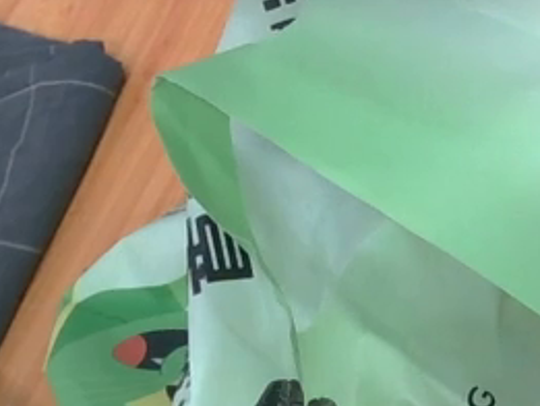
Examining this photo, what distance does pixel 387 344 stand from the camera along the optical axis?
18.0 centimetres

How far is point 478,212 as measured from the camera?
0.146 metres

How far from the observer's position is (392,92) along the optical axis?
16.3cm

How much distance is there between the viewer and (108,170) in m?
0.456

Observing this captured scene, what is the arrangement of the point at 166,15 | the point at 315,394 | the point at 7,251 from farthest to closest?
the point at 166,15, the point at 7,251, the point at 315,394

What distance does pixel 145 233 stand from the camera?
29.5cm

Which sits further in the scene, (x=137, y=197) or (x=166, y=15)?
(x=166, y=15)

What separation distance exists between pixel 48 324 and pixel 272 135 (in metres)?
0.295

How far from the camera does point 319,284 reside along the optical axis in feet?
0.590

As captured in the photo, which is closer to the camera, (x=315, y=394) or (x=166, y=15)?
(x=315, y=394)

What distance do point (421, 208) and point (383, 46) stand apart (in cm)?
3.8

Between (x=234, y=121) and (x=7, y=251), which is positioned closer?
(x=234, y=121)

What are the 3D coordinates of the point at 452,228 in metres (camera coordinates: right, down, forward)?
(0.033, 0.005, 0.146)

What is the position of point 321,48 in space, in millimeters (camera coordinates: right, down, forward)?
(11, -31, 171)

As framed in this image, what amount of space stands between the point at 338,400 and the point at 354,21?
8.0 centimetres

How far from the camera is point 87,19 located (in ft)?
1.725

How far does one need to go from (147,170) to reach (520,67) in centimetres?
30.5

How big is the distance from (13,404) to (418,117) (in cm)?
31.8

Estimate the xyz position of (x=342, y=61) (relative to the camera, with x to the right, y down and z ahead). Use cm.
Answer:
(1.5, -2.8, 16.9)

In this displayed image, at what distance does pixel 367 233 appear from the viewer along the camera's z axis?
17.6cm

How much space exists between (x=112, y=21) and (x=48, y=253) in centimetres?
15.5

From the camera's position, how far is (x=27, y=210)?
1.446ft

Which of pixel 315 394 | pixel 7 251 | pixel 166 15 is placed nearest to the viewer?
pixel 315 394
